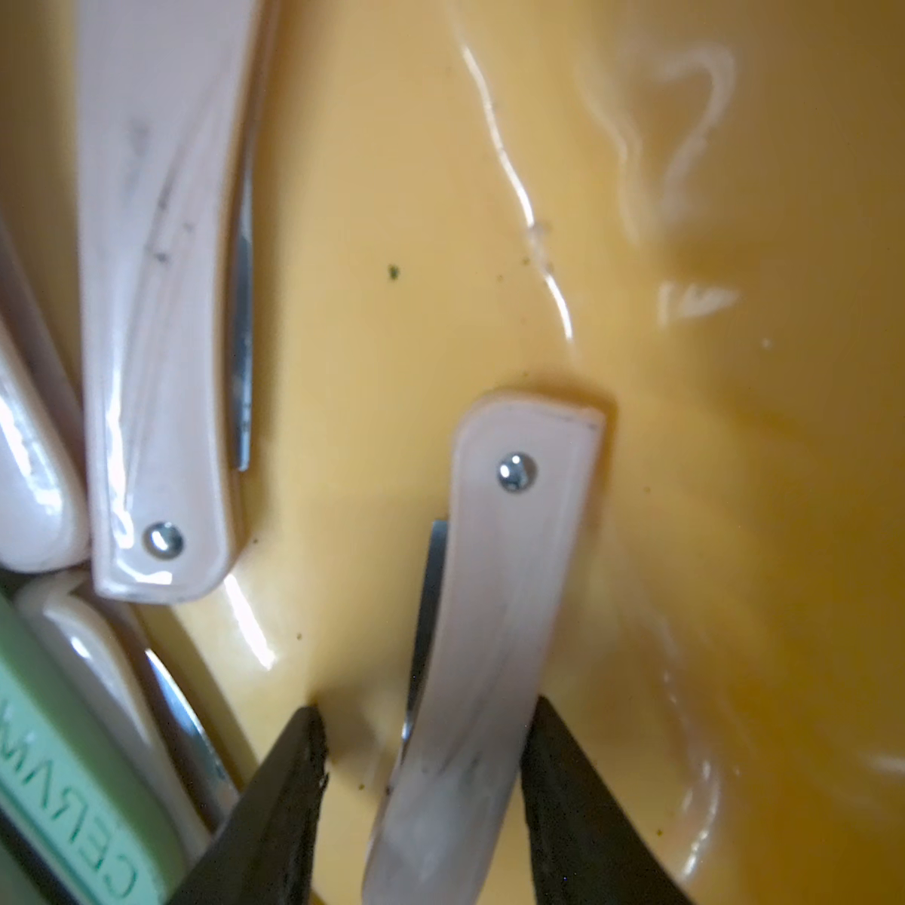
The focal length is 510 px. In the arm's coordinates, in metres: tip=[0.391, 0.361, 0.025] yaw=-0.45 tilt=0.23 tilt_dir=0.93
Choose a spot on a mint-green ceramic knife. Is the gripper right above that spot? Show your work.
Mint-green ceramic knife: pixel (11, 688)
Where the gripper would land: (418, 734)
Error right in the image ~ -0.062 m
Error up in the image ~ 0.019 m
Image right, in the arm's axes = (cos(yaw), sin(yaw)) = (cos(-0.45), sin(-0.45)) = (0.900, -0.435)
Image up, in the arm's axes = (-sin(yaw), cos(yaw)) = (0.435, 0.900)
Move = error right * image right + error up * image up = -0.062 * (0.900, -0.435) + 0.019 * (0.435, 0.900) = (-0.048, 0.044) m
Goal = tip + move = (0.391, 0.361) + (-0.048, 0.044) = (0.343, 0.405) m
Length of the move = sqrt((-0.048)**2 + 0.044**2) = 0.065 m
Lined up (within 0.02 m)? 0.065 >= 0.02, so no
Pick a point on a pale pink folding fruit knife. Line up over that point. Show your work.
Pale pink folding fruit knife: pixel (489, 627)
Where the gripper would land: (418, 734)
Error right in the image ~ 0.011 m
Error up in the image ~ 0.026 m
Image right, in the arm's axes = (cos(yaw), sin(yaw)) = (cos(-0.45), sin(-0.45)) = (0.900, -0.435)
Image up, in the arm's axes = (-sin(yaw), cos(yaw)) = (0.435, 0.900)
Move = error right * image right + error up * image up = 0.011 * (0.900, -0.435) + 0.026 * (0.435, 0.900) = (0.021, 0.019) m
Goal = tip + move = (0.391, 0.361) + (0.021, 0.019) = (0.412, 0.380) m
Length of the move = sqrt(0.021**2 + 0.019**2) = 0.028 m
Lined up to begin with (within 0.02 m)? 0.028 >= 0.02, so no
